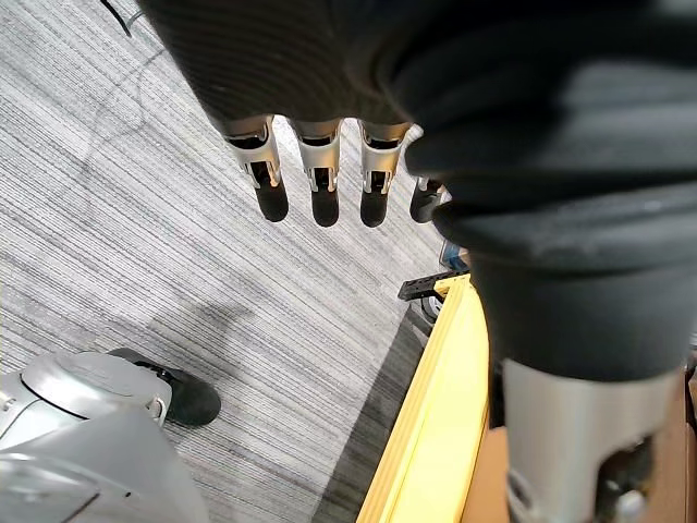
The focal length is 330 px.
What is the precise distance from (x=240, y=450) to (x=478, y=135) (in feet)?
2.066

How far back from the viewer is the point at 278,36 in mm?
60

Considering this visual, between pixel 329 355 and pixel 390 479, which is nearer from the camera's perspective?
pixel 390 479

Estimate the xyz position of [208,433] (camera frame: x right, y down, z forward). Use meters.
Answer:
(-0.237, 0.263, 0.527)

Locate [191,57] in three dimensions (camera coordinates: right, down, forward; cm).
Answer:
(-3.4, -4.4, 6.8)

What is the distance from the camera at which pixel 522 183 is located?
0.047 m

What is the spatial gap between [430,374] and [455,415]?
80mm

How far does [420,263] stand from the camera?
857mm

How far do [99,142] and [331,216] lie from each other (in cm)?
54.1

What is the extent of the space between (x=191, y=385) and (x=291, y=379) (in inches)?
6.75

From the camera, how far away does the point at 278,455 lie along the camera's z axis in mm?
580

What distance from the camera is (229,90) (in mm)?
78

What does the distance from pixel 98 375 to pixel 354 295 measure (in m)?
0.517

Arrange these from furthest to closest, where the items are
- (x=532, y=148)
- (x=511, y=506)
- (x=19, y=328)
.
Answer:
(x=19, y=328) → (x=511, y=506) → (x=532, y=148)

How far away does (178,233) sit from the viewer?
0.558 meters

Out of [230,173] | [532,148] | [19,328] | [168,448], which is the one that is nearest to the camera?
[532,148]

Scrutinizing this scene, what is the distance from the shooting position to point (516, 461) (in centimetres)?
6.8

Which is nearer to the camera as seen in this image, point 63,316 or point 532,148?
point 532,148

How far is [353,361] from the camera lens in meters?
0.696

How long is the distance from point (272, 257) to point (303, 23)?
604mm

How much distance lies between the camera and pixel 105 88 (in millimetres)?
534

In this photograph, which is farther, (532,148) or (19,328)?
(19,328)

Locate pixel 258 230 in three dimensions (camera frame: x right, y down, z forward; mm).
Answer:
(-188, -77, 635)
